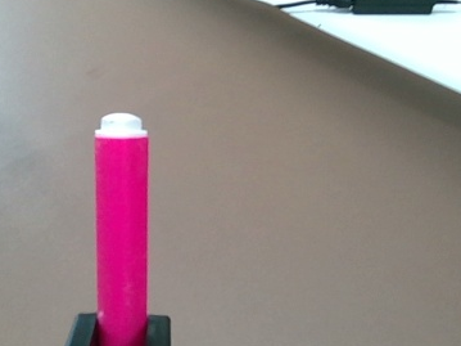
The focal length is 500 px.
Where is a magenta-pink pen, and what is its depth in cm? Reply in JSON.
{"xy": [122, 143], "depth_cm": 13.7}
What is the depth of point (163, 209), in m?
0.459
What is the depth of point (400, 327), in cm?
35.7
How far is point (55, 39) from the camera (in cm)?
71.3
